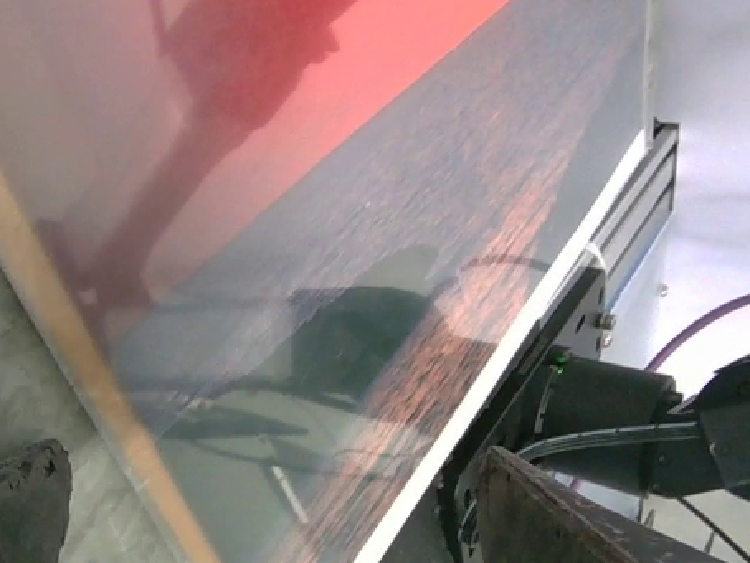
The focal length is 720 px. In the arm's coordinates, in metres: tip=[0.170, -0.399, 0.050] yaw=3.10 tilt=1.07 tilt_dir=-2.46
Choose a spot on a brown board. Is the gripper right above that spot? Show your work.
Brown board: pixel (278, 162)
Where the gripper would land: (150, 421)
Error right in the picture: about 0.042 m
Error up in the picture: about 0.060 m
Picture right, in the arm's axes = (cos(yaw), sin(yaw)) = (cos(3.10), sin(3.10)) = (-0.999, 0.042)
Picture up, in the arm's axes = (-sin(yaw), cos(yaw)) = (-0.042, -0.999)
Move = error right * picture right + error up * picture up = 0.042 * (-0.999, 0.042) + 0.060 * (-0.042, -0.999) = (-0.044, -0.058) m
Target = tip + move = (0.170, -0.399) + (-0.044, -0.058) = (0.126, -0.457) m
Length of the move = sqrt((-0.044)^2 + (-0.058)^2) = 0.073 m
Lined up (within 0.02 m)? 0.073 >= 0.02, so no
